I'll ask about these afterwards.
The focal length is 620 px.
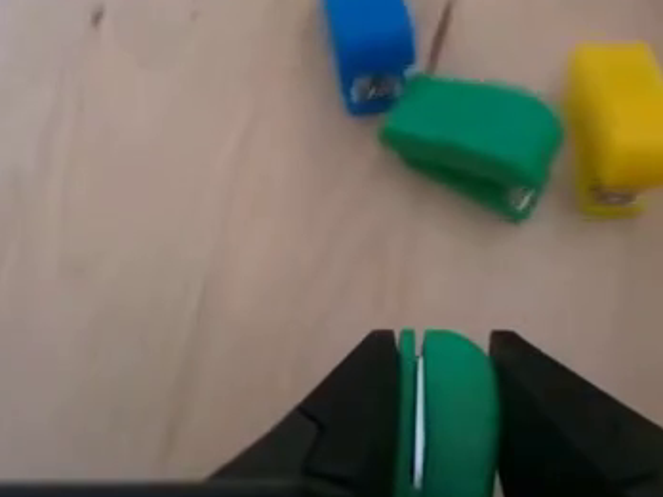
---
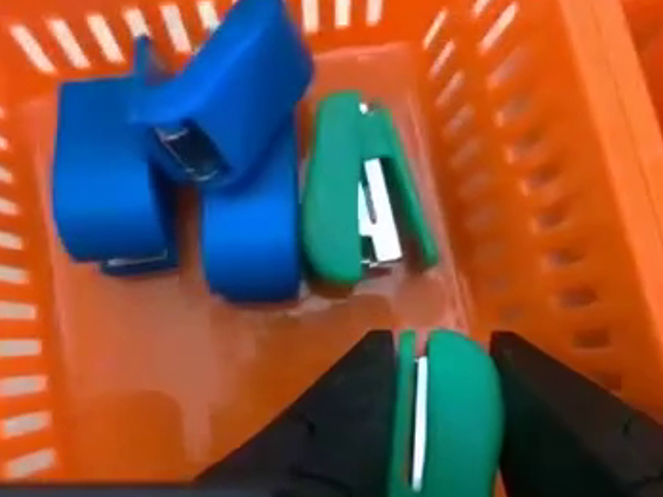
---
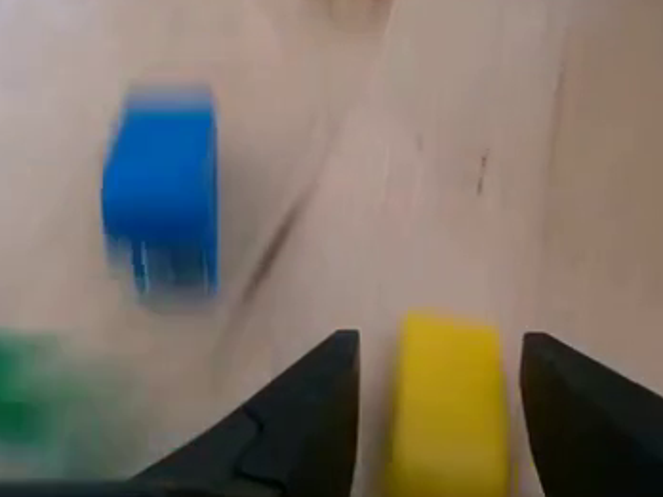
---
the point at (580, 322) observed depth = 5 inches.
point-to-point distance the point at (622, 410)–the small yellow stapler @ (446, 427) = 1 inch.
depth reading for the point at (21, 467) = 4 inches.
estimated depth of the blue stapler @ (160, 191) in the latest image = 4 inches.
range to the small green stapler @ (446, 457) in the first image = 3 inches.
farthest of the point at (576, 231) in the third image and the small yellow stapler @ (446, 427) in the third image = The point at (576, 231) in the third image.
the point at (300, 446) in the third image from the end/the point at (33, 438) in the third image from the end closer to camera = The point at (300, 446) in the third image from the end.
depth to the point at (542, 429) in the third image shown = 4 inches.
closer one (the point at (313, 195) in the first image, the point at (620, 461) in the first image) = The point at (620, 461) in the first image.
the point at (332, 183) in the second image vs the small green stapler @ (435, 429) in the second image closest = The small green stapler @ (435, 429) in the second image.
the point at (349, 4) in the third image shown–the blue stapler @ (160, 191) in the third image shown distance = 3 inches.
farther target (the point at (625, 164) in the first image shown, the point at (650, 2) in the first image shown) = The point at (650, 2) in the first image shown.
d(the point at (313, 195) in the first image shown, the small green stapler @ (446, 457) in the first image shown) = 3 inches.
